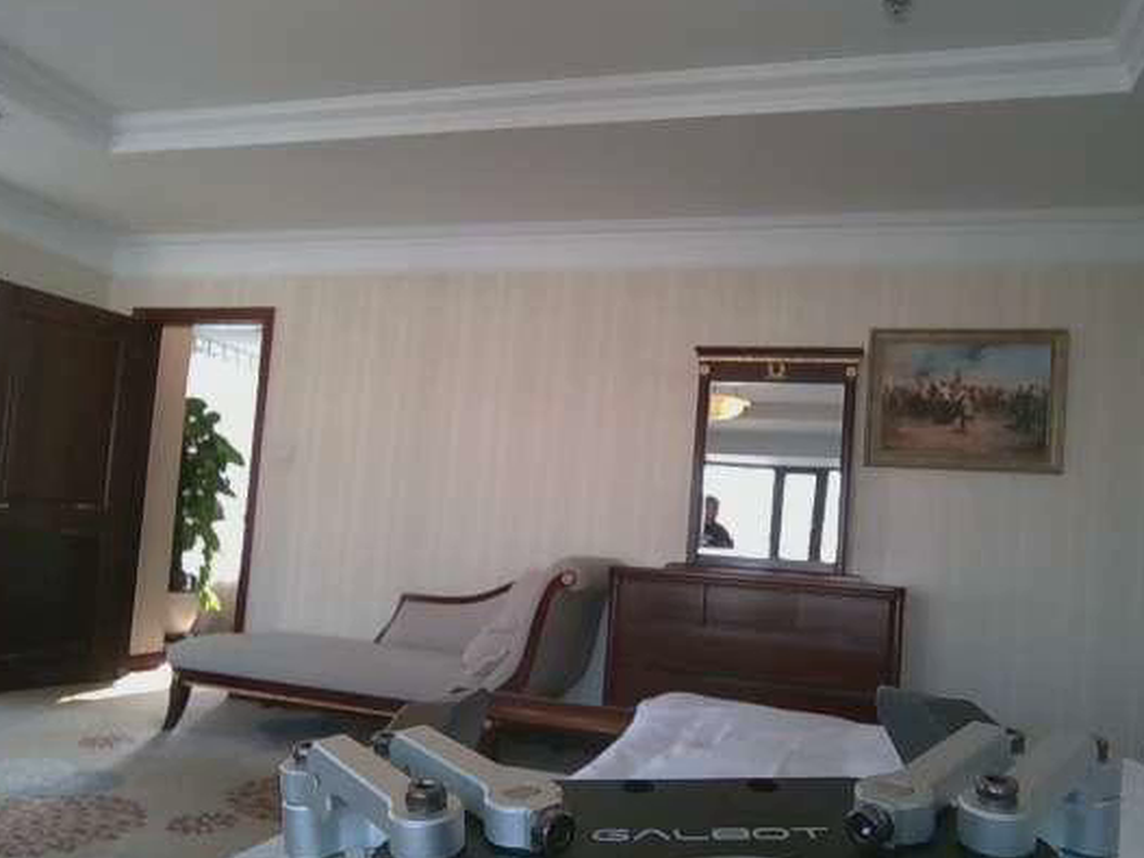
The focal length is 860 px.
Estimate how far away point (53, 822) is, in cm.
253.3
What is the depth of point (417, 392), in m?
4.265
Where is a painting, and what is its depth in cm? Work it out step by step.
Position in the image: (964, 400)
Opposite edges: (869, 395), (1064, 402)
Size in the image = √((1064 - 869)² + (402 - 395)²) = 195 px
True size ≈ 78.5 cm
Distance from the camera = focal length · true size / size in the image = 860 · 78.5 / 195 = 346.2 cm
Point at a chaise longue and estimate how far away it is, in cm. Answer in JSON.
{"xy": [376, 652], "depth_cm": 384.1}
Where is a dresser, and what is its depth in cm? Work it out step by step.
Position in the image: (756, 639)
Opposite edges: (608, 635), (899, 648)
Size in the image = √((899 - 608)² + (648 - 635)²) = 291 px
True size ≈ 112.1 cm
Distance from the camera = focal length · true size / size in the image = 860 · 112.1 / 291 = 331.3 cm
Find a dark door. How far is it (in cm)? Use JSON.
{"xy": [35, 485], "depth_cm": 422.7}
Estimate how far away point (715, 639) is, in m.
3.340
